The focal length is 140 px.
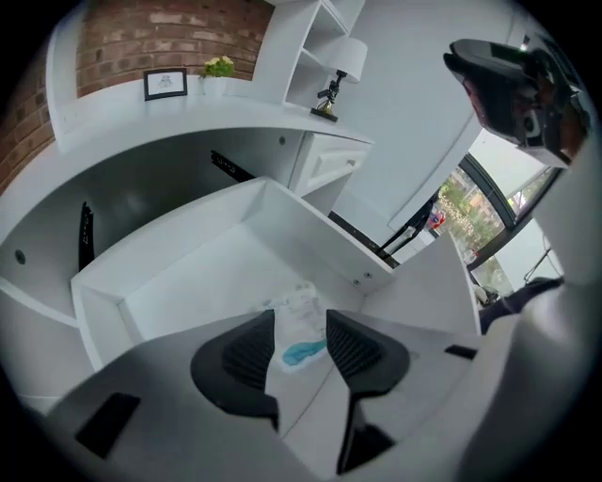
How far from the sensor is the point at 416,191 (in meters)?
0.83

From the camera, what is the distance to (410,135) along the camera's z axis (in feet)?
2.19

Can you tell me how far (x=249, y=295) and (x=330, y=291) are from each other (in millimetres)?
135

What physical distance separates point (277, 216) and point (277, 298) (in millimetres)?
160

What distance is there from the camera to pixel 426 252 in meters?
0.17

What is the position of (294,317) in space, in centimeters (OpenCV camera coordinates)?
(-0.8, 10.9, 18.6)

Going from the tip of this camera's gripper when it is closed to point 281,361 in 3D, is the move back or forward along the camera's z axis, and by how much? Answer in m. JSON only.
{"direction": "forward", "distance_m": 0.039}

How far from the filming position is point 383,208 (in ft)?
3.37

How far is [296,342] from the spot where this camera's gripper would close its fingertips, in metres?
0.10

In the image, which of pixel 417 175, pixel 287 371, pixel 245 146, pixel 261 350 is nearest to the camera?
pixel 261 350

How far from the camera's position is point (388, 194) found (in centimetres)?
95.5

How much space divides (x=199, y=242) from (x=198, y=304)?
0.324 feet

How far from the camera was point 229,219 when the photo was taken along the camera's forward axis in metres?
0.23

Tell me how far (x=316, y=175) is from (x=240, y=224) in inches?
8.24

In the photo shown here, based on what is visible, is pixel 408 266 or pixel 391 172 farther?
pixel 391 172

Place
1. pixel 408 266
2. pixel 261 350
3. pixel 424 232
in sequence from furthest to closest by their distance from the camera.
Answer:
pixel 424 232
pixel 408 266
pixel 261 350

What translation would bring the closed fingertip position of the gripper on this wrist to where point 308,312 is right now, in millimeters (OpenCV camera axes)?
(3, 51, 84)

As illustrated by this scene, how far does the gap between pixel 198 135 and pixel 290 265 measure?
47.6 centimetres

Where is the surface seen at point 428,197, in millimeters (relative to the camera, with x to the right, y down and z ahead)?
(906, -307, 782)

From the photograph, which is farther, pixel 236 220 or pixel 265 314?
pixel 236 220

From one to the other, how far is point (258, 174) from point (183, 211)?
0.19 m

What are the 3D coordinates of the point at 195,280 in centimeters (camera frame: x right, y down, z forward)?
(-15.3, 5.8, 17.6)

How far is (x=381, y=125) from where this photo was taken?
737 millimetres

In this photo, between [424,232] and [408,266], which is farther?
[424,232]

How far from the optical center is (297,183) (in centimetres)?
26.2

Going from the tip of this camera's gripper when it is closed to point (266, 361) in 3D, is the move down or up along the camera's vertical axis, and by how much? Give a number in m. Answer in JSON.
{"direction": "down", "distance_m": 0.046}

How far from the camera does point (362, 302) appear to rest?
0.24 m
